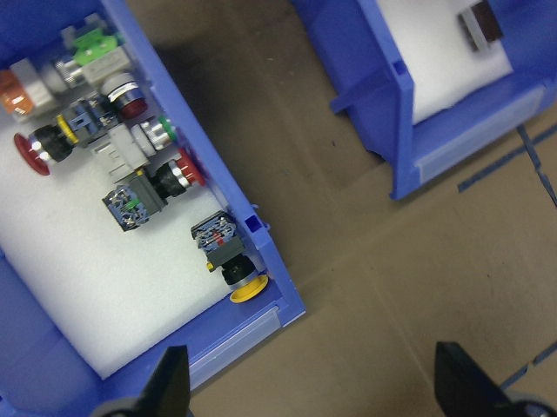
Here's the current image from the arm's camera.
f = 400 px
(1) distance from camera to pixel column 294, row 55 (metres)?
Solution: 0.415 m
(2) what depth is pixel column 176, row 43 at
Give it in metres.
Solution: 0.393 m
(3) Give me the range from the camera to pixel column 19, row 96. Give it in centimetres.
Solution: 31.2 cm
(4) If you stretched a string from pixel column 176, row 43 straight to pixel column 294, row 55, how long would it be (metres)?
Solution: 0.118 m
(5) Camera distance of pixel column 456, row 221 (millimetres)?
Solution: 454 mm
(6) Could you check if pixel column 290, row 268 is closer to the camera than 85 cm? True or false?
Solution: true
